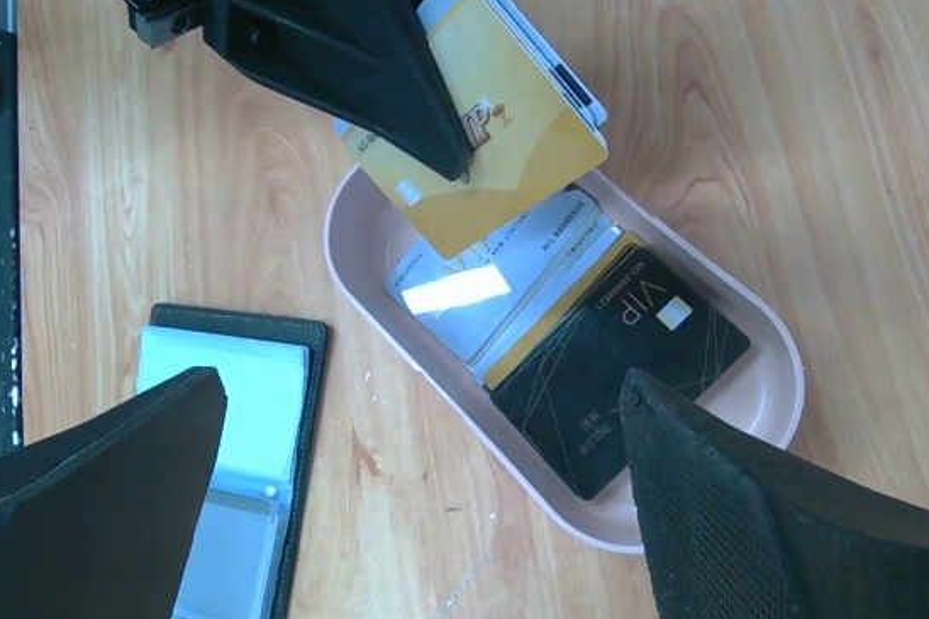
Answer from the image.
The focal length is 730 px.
<question>Suppose you stand behind the camera facing the same way. Which shoulder, right or left, is the pinkish oval plastic tray at 756,395 closer to?
A. left
B. right</question>
<answer>B</answer>
<question>If the camera had to face away from the pinkish oval plastic tray at 756,395, which way would it rotate, left or right?
A. left
B. right</question>
<answer>A</answer>
